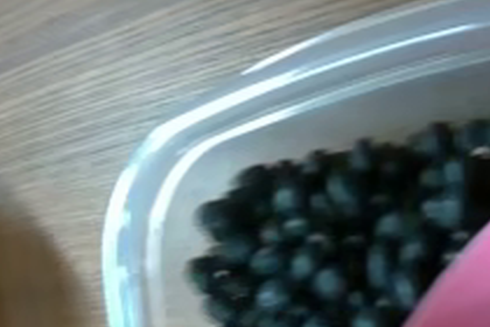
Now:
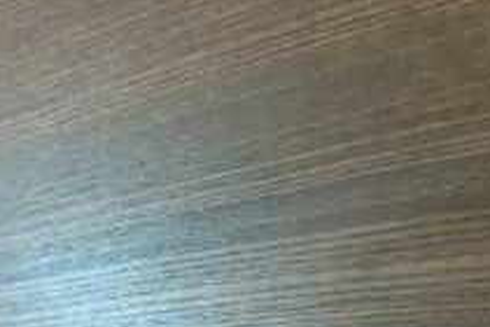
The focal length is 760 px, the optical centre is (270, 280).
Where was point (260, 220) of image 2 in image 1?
out of view
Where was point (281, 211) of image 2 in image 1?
out of view
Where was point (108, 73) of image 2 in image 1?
out of view
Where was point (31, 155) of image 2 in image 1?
out of view
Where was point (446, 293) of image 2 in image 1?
out of view
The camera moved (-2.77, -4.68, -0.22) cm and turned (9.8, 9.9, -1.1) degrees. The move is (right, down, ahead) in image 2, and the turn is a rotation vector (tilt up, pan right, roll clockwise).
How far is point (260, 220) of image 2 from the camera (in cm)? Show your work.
In image 1: out of view, so can't triangulate
Depth ≈ 25.1 cm
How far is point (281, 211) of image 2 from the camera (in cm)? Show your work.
In image 1: out of view, so can't triangulate
Depth ≈ 24.7 cm
